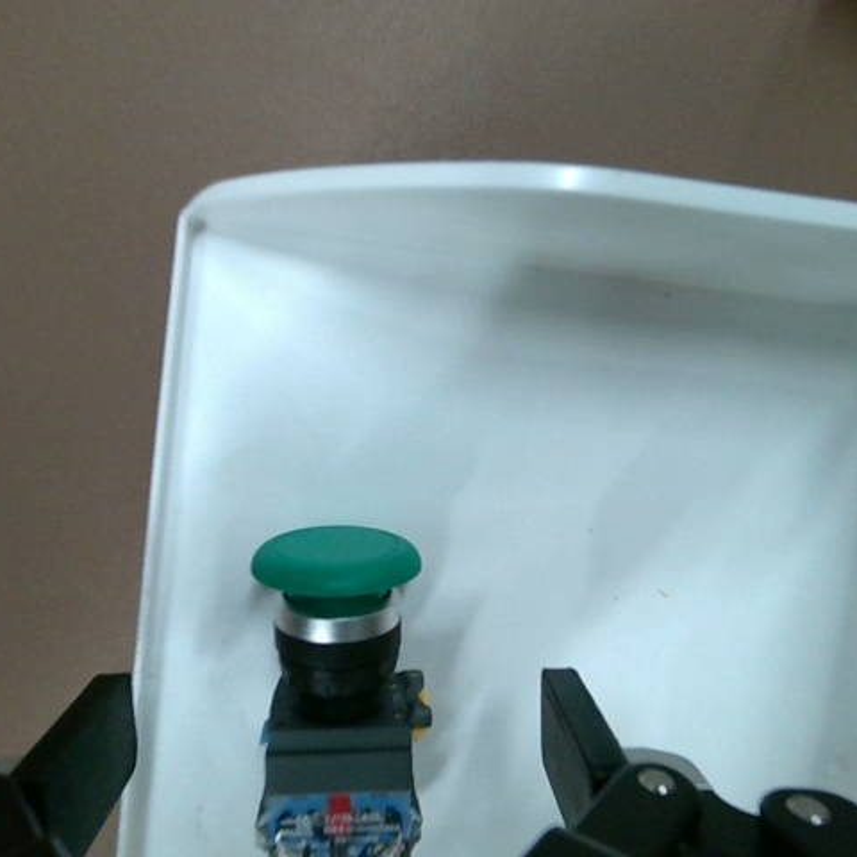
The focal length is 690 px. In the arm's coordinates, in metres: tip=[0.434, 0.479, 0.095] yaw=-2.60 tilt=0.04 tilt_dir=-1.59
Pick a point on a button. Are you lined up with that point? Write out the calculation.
Button: pixel (338, 686)
Going straight down, the gripper lands at: (338, 661)
Error right in the image ≈ 0.000 m
Error up in the image ≈ -0.007 m
Image right, in the arm's axes = (cos(yaw), sin(yaw)) = (cos(-2.60), sin(-2.60)) = (-0.857, -0.516)
Image up, in the arm's axes = (-sin(yaw), cos(yaw)) = (0.516, -0.857)
Move = error right * image right + error up * image up = 0.000 * (-0.857, -0.516) + (-0.007) * (0.516, -0.857) = (-0.004, 0.006) m
Goal = tip + move = (0.434, 0.479) + (-0.004, 0.006) = (0.430, 0.485) m
Distance to move = sqrt((-0.004)^2 + 0.006^2) = 0.007 m
Lined up (within 0.02 m)? 0.007 < 0.02, so yes
